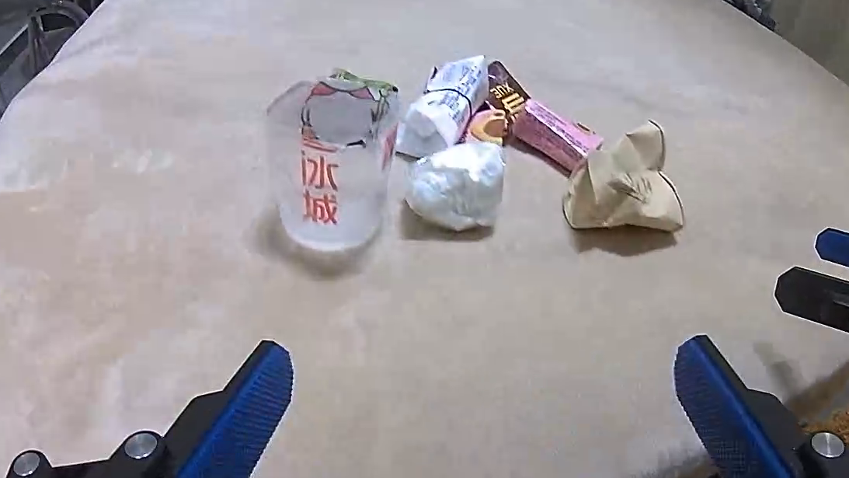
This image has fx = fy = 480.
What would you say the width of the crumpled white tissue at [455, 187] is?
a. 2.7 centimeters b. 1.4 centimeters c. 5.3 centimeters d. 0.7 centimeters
c
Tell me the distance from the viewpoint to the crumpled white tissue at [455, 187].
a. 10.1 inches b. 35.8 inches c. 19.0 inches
a
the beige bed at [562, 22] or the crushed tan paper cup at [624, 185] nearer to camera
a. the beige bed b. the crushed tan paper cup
b
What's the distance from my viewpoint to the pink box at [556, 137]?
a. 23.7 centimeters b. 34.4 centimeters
b
